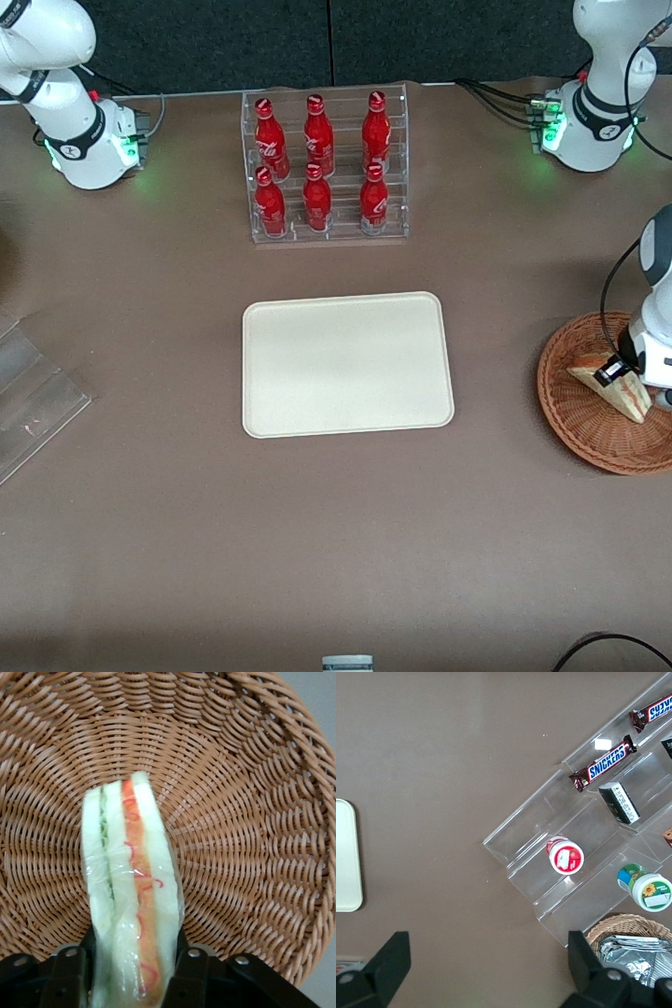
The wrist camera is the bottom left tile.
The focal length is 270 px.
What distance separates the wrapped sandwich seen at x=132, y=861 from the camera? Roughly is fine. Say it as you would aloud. fifteen centimetres
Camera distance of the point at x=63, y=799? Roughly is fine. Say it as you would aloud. twenty-one centimetres
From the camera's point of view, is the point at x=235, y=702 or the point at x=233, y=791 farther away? the point at x=233, y=791
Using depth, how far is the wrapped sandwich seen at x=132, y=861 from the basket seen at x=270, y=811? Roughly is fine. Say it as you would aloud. twelve centimetres
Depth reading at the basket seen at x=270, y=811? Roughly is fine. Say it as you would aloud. twenty-one centimetres
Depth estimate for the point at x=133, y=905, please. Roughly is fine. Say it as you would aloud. fourteen centimetres
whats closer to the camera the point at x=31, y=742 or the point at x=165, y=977 the point at x=165, y=977
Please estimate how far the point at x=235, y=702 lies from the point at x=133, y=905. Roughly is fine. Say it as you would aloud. fourteen centimetres
